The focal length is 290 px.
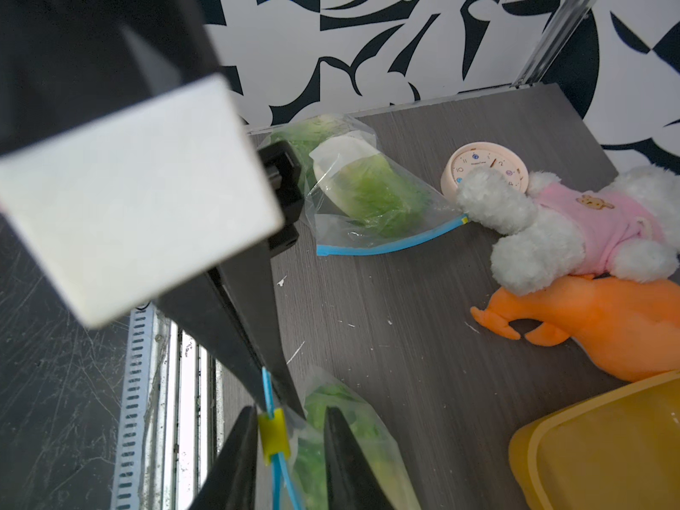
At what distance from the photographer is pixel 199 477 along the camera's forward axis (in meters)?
0.349

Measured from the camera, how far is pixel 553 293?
1.317 feet

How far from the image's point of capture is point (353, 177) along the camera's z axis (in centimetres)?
39.6

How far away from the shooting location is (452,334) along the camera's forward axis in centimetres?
43.7

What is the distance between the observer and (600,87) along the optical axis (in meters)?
0.577

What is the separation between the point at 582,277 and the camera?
1.361 feet

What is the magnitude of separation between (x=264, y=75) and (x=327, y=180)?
31.5 centimetres

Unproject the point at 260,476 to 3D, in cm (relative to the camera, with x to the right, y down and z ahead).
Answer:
(-10.3, 26.5, 35.2)

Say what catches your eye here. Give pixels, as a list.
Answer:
- clock (486,162)

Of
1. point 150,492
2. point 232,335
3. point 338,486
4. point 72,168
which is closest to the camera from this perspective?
point 72,168

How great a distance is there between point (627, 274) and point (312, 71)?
22.23 inches

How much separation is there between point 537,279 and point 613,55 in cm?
45.3

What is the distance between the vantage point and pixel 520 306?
41.4cm

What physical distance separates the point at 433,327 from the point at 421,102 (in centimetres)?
45.9

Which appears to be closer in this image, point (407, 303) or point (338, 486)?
point (338, 486)

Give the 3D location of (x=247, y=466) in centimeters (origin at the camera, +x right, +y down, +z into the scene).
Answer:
(-2.3, 4.9, 6.7)

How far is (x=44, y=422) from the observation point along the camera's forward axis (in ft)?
1.150

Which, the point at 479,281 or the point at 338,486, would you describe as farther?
the point at 479,281
